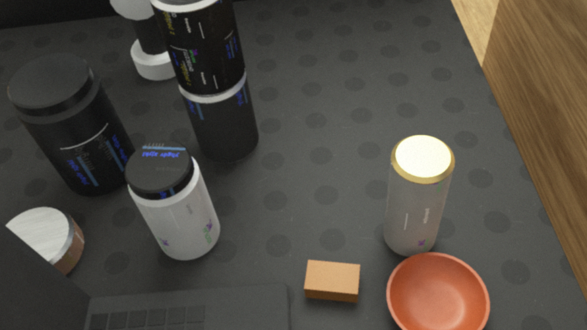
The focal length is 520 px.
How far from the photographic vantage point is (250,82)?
0.712 m

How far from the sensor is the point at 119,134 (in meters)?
0.580

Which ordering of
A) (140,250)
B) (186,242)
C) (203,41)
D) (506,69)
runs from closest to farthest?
(203,41)
(186,242)
(140,250)
(506,69)

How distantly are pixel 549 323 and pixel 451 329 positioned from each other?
0.294 feet

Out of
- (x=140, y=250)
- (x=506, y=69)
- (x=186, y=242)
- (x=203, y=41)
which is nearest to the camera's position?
(x=203, y=41)

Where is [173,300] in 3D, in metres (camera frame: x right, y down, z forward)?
(-0.118, 0.132, 0.509)

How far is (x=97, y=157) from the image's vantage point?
56.1 centimetres

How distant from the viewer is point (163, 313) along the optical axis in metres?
0.500

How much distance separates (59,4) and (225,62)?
0.448 m

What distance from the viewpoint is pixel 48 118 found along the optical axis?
19.92 inches

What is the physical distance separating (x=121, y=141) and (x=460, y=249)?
38.5 centimetres

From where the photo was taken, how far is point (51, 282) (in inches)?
18.02

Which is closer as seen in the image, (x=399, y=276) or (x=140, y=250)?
(x=399, y=276)

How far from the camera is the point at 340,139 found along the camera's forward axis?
634 millimetres

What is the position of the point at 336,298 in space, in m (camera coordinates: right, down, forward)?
(0.041, 0.130, 0.504)

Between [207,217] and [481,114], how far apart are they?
0.358 m

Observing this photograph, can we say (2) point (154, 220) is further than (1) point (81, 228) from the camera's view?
No

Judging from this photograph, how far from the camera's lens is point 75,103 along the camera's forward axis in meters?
0.509

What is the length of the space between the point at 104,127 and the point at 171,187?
0.147m

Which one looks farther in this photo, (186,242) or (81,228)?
(81,228)

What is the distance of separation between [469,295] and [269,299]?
19.0 cm

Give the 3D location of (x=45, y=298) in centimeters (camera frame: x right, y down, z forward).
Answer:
(-21.3, 11.4, 44.7)

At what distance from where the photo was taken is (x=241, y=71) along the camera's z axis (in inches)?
21.33
